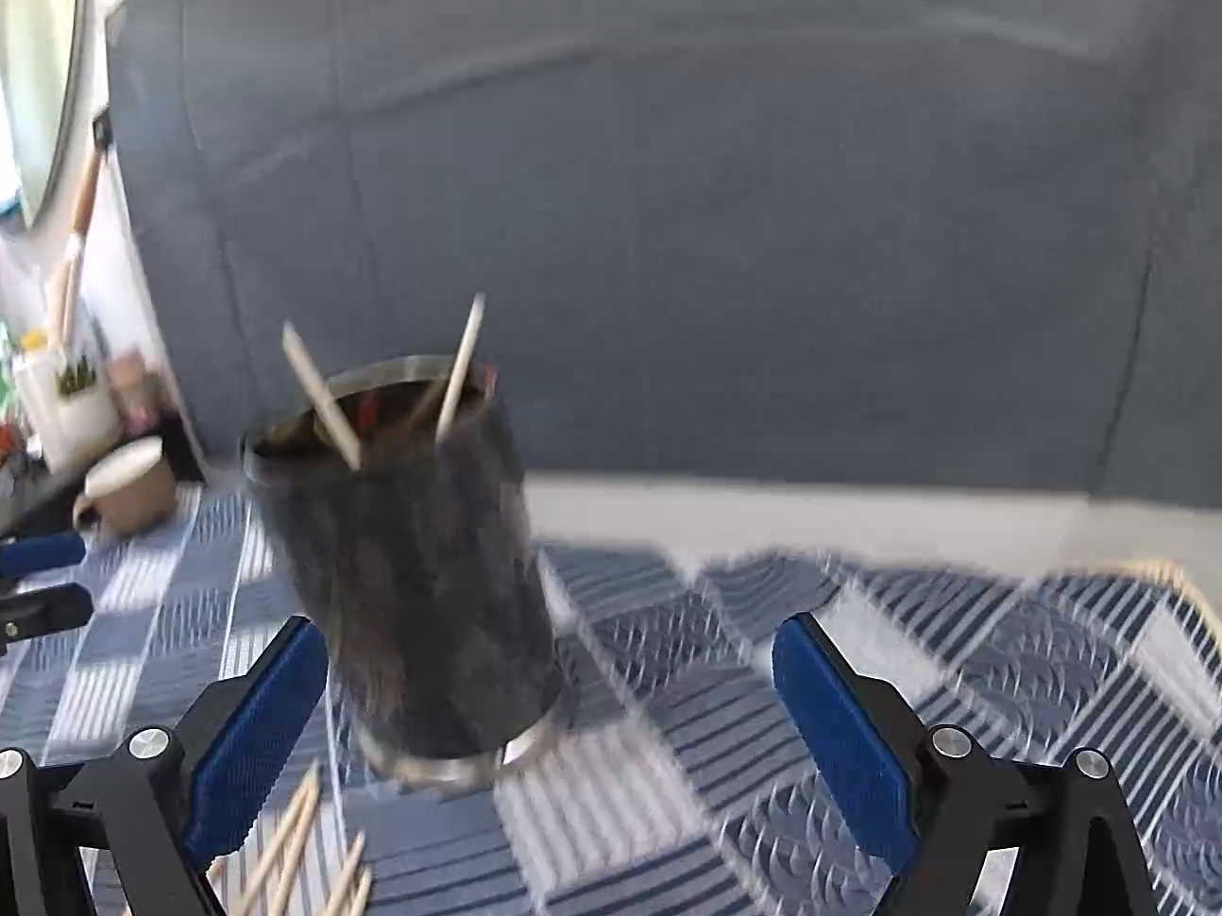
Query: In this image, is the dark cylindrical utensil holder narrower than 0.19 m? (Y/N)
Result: Y
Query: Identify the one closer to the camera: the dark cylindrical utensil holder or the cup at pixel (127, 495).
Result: the dark cylindrical utensil holder
